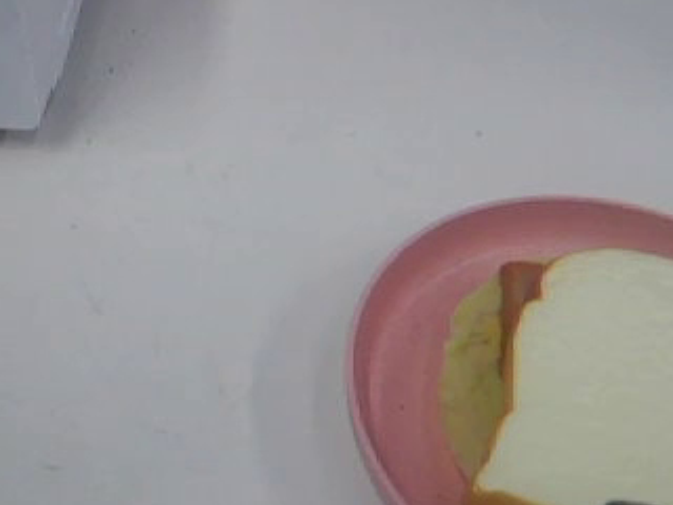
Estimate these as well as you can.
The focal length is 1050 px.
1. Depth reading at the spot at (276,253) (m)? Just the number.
0.491
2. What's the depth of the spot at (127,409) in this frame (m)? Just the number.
0.424
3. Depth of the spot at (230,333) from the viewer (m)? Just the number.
0.455
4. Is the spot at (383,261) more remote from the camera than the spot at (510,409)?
Yes.
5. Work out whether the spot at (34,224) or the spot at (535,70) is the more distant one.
spot at (535,70)
